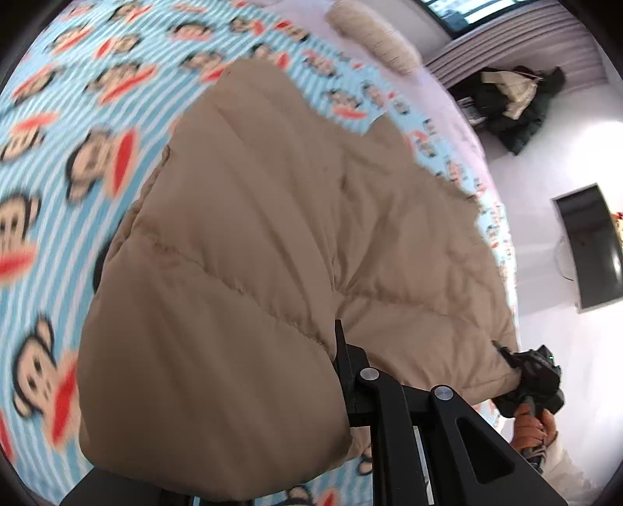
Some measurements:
Operator: I want to know how far the surface at column 408, row 222 is from the camera. Tell me briefly.
Robot: Estimated at 18.6 centimetres.
Operator: For my depth test, please say which of the surface at column 316, row 267 and the surface at column 231, row 241 is the farther object. Tell me briefly.
Robot: The surface at column 316, row 267, by depth.
Operator: Which is nearest the camera out of the surface at column 338, row 228 and the surface at column 221, row 219? Tell me briefly.
Robot: The surface at column 221, row 219 is closer to the camera.
Operator: How far apart are the surface at column 408, row 222 and the surface at column 316, row 267 in real space, point to point? Tell me briefly.
Robot: Best guess: 11.1 centimetres.
Operator: Give the depth of the surface at column 207, row 151 relative to the camera. Tell me briefly.
Robot: Roughly 8.9 centimetres.
Operator: depth of the surface at column 264, row 236
Tell me briefly.
Robot: Maybe 9.6 centimetres.
